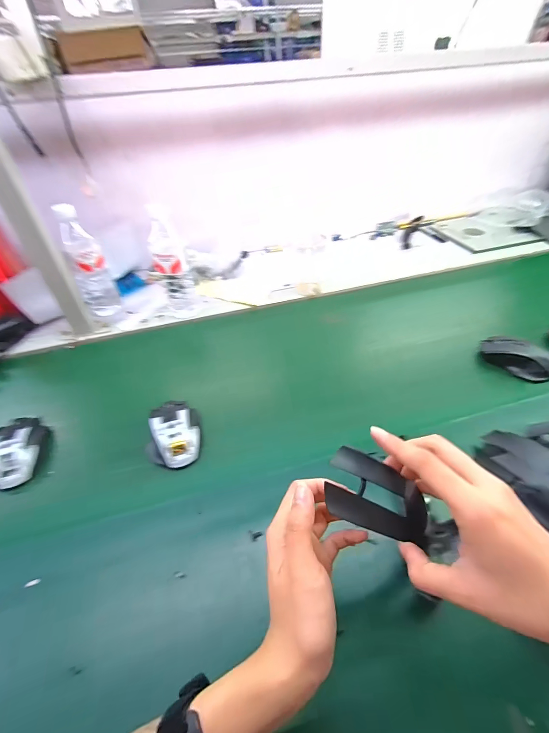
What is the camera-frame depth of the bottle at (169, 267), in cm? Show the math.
Opposite edges: (152, 205), (185, 316)
Actual size parallel to the image plane ≈ 23.6 cm
Apparent size = sqrt((185 - 152)^2 + (316 - 205)^2) = 116 px
Focal length ≈ 330 px
Depth = focal length * actual size / apparent size = 330 * 23.6 / 116 = 67.1 cm
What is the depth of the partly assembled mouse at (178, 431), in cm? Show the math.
Opposite edges: (175, 401), (175, 470)
Actual size parallel to the image plane ≈ 10.2 cm
Apparent size = 470 - 401 = 69 px
Depth = focal length * actual size / apparent size = 330 * 10.2 / 69 = 48.8 cm
